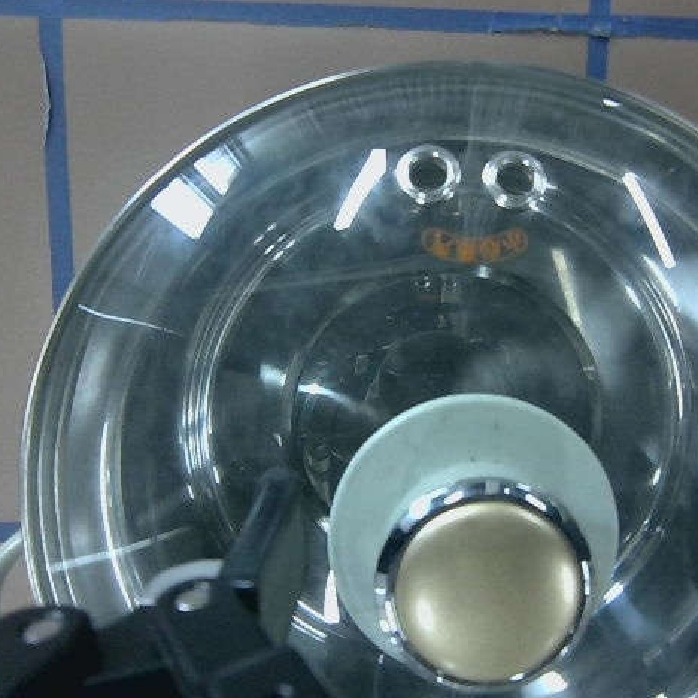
Straight-line range from the fingertips to the knob located at column 494, row 582: 1.0in.
